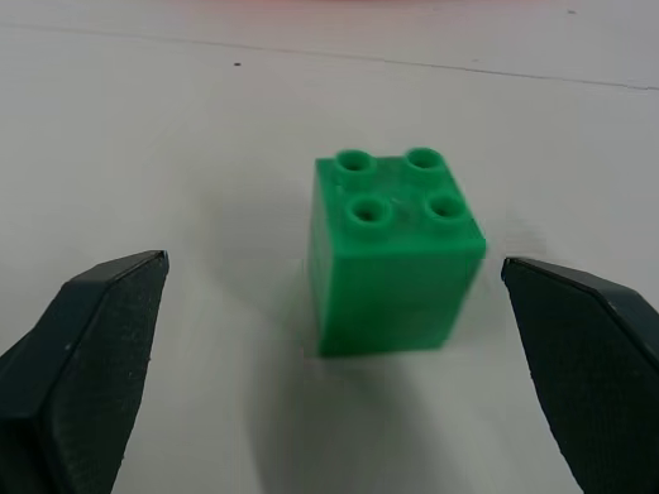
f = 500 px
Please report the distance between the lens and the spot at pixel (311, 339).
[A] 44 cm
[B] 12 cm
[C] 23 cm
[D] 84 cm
[B]
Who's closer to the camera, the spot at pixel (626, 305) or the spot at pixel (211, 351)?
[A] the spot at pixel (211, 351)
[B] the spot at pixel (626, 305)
[B]
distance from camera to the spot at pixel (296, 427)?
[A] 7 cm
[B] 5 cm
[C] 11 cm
[C]
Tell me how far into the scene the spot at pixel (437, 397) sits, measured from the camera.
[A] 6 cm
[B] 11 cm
[B]
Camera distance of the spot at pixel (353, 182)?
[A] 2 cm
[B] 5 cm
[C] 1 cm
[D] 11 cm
[D]
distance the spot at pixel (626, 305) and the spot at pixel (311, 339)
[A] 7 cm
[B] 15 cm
[A]
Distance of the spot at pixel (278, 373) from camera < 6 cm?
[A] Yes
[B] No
[B]
